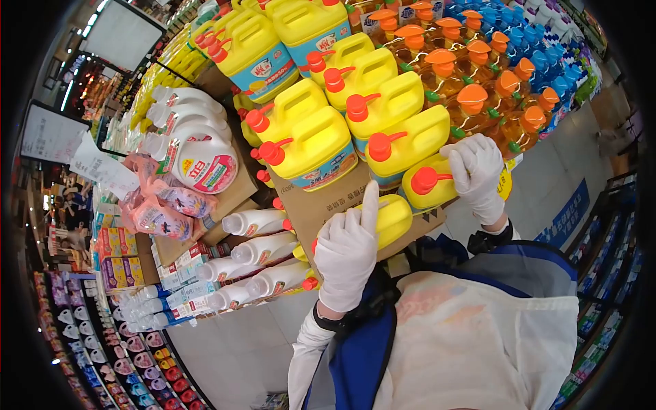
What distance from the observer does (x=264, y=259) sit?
538 mm

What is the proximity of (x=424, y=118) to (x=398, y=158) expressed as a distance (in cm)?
7.2

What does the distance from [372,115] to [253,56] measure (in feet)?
0.910

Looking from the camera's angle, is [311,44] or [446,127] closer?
[446,127]

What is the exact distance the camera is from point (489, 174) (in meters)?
0.209

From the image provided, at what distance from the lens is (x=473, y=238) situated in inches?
12.05

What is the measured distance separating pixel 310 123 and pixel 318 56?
161mm

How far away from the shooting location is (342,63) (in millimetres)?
350

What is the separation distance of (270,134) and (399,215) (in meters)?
0.264

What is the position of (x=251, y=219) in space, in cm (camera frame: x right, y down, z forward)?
(-22.2, 4.8, 54.4)

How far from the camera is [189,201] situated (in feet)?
1.626

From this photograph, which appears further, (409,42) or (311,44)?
(311,44)

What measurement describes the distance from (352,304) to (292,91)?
0.345m

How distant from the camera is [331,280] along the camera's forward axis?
245mm

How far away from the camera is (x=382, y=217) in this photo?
0.245 meters

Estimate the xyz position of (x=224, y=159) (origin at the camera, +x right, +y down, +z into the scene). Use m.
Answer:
(-0.294, -0.114, 0.511)

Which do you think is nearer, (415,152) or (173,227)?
(415,152)

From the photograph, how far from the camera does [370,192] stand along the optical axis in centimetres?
25.0

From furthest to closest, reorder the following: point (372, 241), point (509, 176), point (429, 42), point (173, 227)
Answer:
point (173, 227)
point (509, 176)
point (429, 42)
point (372, 241)

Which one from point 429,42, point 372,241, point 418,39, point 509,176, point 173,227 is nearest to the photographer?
point 372,241

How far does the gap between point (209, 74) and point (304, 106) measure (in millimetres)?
590

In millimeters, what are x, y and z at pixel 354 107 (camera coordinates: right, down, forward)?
(32, -139, 287)

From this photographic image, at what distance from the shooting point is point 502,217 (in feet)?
0.895
